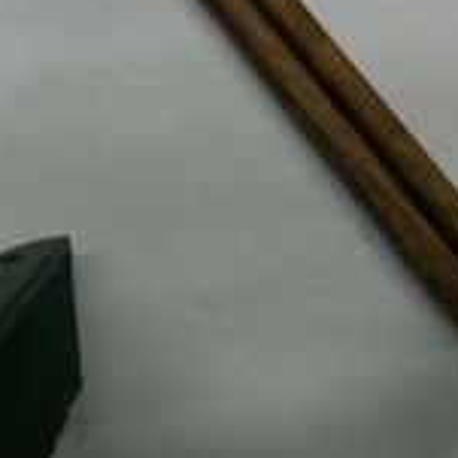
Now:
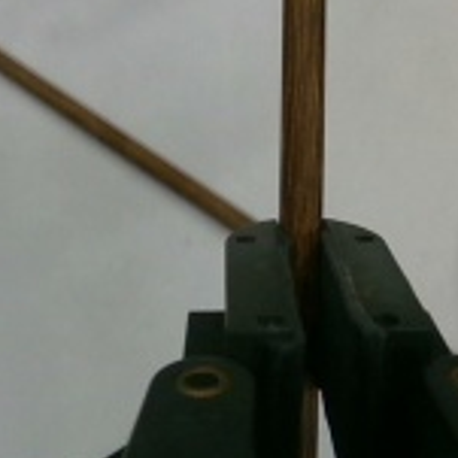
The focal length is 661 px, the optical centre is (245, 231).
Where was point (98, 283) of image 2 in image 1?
[209, 261]
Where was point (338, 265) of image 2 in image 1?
on the gripper
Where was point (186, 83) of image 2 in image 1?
out of view
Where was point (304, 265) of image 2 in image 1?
on the gripper
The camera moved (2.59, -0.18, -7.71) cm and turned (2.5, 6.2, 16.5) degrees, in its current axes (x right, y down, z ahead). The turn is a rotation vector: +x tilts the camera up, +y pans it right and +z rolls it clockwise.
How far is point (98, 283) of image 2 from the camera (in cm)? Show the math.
In image 1: (209, 261)
Lens distortion: small
Without the rotation = (209, 261) rotated by (-2.5, -6.2, -16.5) degrees = (152, 310)
Parallax in x = 152 - 98 = 54 px
Pixels from centre = 152 - 245 = -93 px
Depth = (focal length × move right - pixels from centre × move ahead) / parallax = (661 × 2.59 - (-93) × (-7.71)) / 54 = (1711.99 - 717.03) / 54 = 994.96 / 54 = 18.4 cm
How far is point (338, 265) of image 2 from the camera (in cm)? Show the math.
In image 1: it moves with the camera, so can't triangulate
Depth by eye ≈ 8.9 cm
